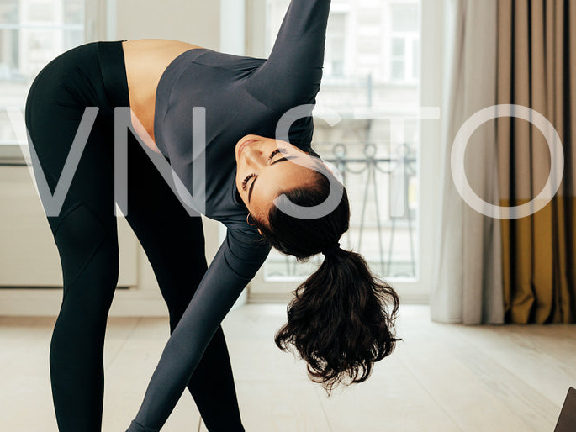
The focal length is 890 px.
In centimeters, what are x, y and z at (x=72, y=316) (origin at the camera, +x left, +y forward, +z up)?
(38, 159, -18)

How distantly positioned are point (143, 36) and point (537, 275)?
202 centimetres

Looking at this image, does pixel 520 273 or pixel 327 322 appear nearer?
pixel 327 322

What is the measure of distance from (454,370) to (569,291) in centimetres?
118

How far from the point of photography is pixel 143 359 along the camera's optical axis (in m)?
3.13

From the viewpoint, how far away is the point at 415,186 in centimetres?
444

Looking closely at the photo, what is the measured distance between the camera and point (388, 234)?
14.7 ft

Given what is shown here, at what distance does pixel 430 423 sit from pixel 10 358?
154 centimetres

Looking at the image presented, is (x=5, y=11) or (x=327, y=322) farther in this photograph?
(x=5, y=11)

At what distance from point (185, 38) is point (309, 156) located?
259 cm

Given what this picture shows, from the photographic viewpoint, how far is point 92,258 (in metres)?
1.58

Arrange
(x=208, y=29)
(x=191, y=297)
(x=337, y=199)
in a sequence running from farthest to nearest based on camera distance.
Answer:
(x=208, y=29) → (x=191, y=297) → (x=337, y=199)

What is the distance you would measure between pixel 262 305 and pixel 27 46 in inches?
66.7

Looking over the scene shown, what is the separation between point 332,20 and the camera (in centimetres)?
443

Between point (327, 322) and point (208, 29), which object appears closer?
point (327, 322)

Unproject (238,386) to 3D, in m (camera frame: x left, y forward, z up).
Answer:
(0.15, 2.75, -0.52)

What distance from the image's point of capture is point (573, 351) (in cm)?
334

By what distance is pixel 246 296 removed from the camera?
4350 millimetres

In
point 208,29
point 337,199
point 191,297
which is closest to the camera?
point 337,199

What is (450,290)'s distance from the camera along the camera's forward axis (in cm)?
394

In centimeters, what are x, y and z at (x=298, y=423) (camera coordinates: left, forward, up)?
(-3, 236, -54)

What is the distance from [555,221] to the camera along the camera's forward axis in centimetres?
395

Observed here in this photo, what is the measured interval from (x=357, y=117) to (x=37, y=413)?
2469mm
